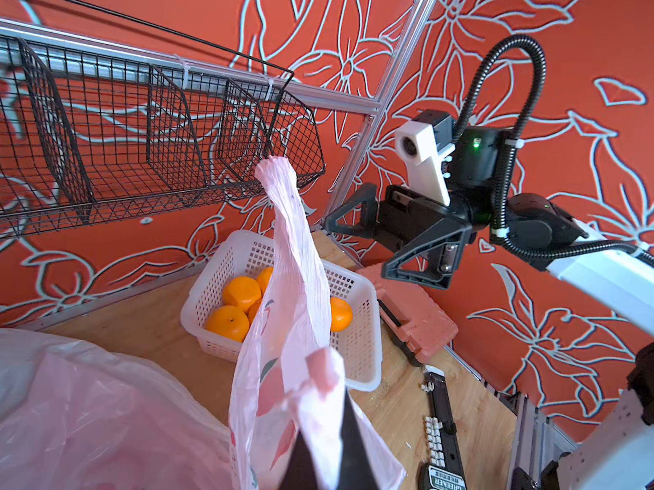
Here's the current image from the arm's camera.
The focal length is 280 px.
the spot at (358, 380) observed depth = 20.2 in
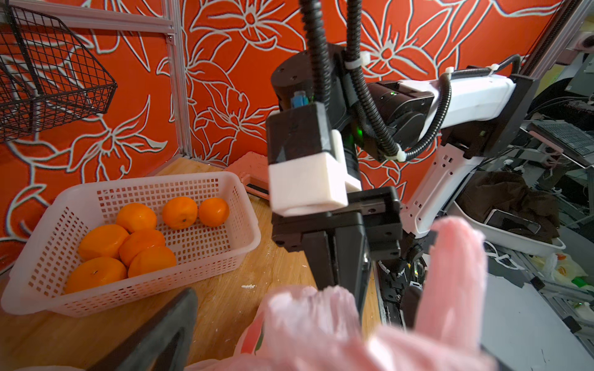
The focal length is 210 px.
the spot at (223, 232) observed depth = 21.3 in
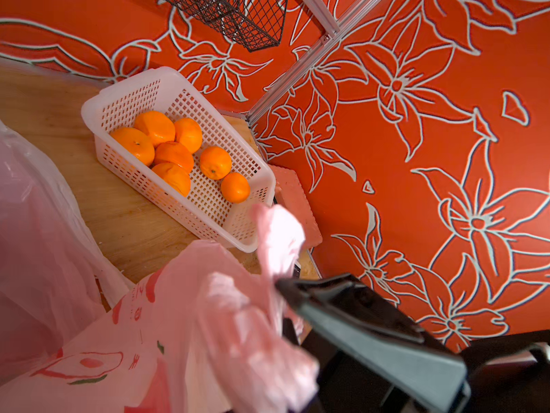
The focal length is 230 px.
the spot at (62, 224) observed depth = 12.1 in
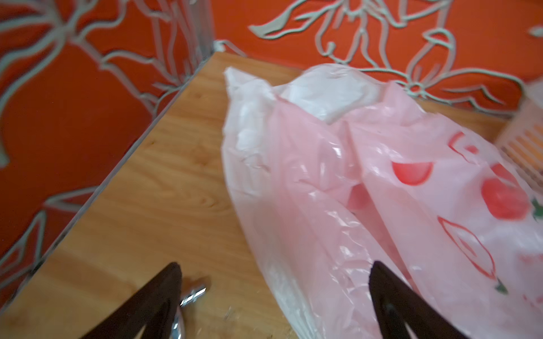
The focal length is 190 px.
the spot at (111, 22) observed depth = 9.9 in
